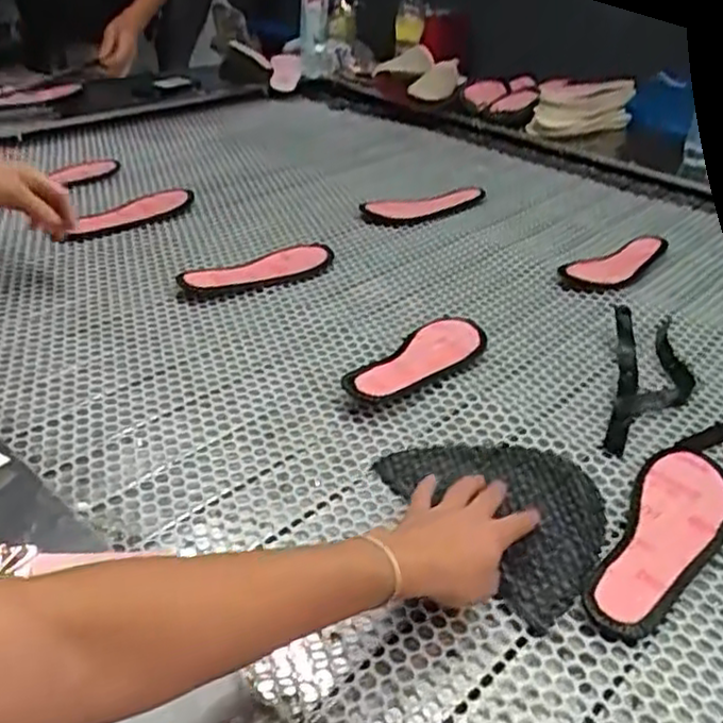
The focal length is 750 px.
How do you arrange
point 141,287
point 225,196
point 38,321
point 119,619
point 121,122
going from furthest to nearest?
point 121,122 > point 225,196 > point 141,287 > point 38,321 > point 119,619

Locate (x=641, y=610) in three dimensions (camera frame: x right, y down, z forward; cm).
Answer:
(20.8, 18.5, 55.8)

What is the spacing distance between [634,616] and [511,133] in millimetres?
1172

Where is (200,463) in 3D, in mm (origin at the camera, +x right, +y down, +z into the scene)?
(-145, 92, 679)

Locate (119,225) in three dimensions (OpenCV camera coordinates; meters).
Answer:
(-0.346, -0.194, 1.076)

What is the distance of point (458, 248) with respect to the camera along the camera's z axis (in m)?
1.08

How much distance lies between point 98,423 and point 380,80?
4.248 ft

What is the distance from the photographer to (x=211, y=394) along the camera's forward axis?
75.8 centimetres

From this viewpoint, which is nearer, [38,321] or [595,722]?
[595,722]

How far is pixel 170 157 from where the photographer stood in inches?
54.91

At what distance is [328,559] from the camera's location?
1.467 feet

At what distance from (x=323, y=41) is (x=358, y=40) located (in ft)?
0.81

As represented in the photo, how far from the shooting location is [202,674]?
0.40 meters

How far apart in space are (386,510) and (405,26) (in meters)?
1.47

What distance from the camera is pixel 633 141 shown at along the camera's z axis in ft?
5.25

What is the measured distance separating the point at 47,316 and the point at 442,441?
0.50 metres

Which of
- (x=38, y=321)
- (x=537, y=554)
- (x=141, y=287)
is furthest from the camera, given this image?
(x=141, y=287)

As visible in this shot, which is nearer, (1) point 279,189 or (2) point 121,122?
(1) point 279,189

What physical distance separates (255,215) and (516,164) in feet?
1.75

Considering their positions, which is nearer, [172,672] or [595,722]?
[172,672]

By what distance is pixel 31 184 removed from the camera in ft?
2.80

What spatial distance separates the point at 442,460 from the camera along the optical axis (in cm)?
69.5

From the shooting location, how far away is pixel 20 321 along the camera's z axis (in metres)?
0.87
